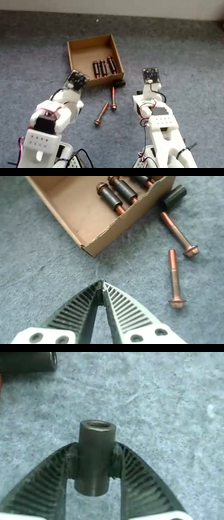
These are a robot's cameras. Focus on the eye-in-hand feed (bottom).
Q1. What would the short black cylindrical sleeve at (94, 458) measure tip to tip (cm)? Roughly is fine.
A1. 4 centimeters

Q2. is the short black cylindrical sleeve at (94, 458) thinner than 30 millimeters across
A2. Yes

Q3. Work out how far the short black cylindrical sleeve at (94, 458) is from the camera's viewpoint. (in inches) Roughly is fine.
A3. 4 inches

